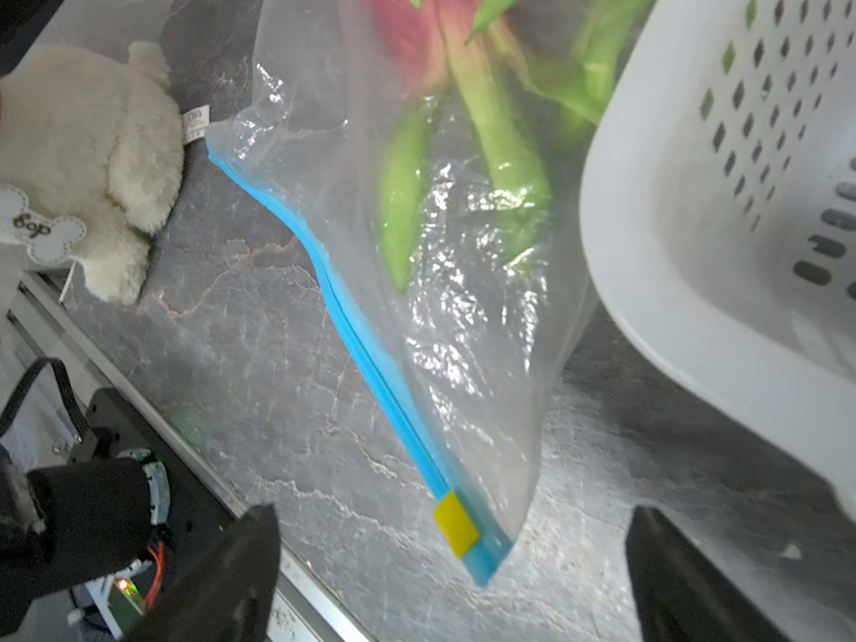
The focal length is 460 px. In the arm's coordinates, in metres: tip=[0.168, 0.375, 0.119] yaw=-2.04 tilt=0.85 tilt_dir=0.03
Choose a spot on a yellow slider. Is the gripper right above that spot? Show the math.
Yellow slider: pixel (456, 524)
Going straight down, the gripper lands at: (586, 463)
Error right in the picture ≈ -0.018 m
Error up in the picture ≈ -0.008 m
Picture right, in the arm's axes = (cos(yaw), sin(yaw)) = (cos(-2.04), sin(-2.04)) = (-0.452, -0.892)
Picture up, in the arm's axes = (-sin(yaw), cos(yaw)) = (0.892, -0.452)
Move = error right × picture right + error up × picture up = -0.018 × (-0.452, -0.892) + (-0.008) × (0.892, -0.452) = (0.001, 0.020) m
Target = tip + move = (0.168, 0.375) + (0.001, 0.020) = (0.169, 0.395) m
Length of the move = √(0.001² + 0.020²) = 0.02002 m
Lined up (within 0.02 m)? 0.02002 ≥ 0.02, so no
